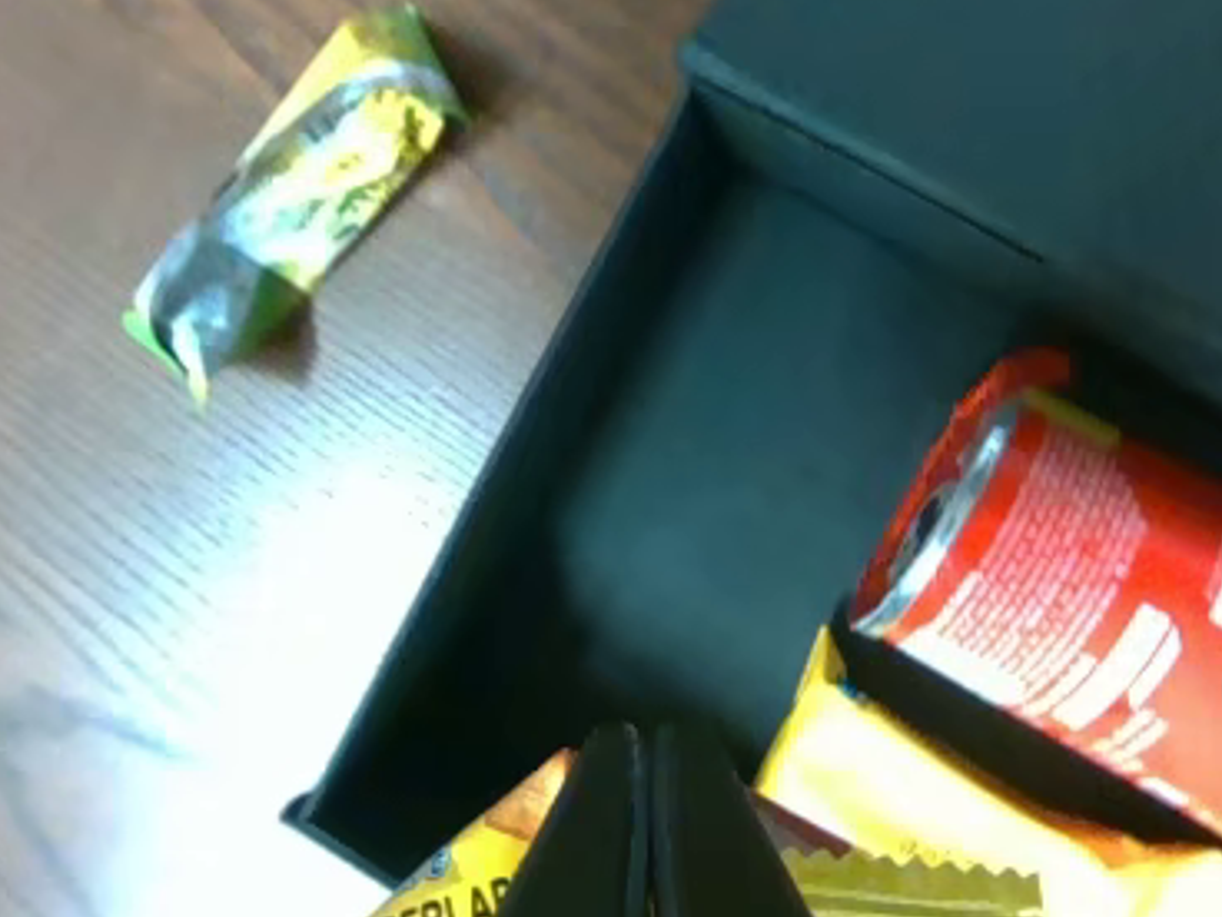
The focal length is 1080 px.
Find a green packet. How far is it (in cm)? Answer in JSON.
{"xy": [353, 131], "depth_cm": 27.4}
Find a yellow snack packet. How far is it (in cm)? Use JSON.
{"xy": [1150, 905], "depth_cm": 24.2}
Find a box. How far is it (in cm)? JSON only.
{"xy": [1200, 94], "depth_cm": 20.8}
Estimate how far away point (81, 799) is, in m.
0.34
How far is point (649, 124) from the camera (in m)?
0.29
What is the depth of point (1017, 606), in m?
0.21
